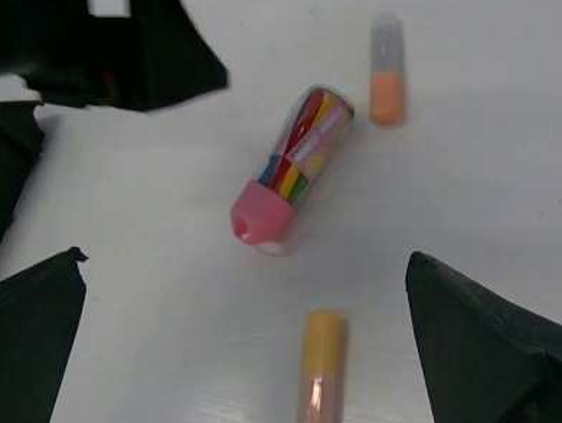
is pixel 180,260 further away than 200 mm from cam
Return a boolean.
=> true
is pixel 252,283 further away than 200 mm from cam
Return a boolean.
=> true
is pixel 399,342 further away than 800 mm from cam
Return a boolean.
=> false
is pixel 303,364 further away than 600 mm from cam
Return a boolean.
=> false
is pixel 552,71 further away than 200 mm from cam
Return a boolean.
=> true
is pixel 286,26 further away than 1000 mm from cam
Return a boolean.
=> false
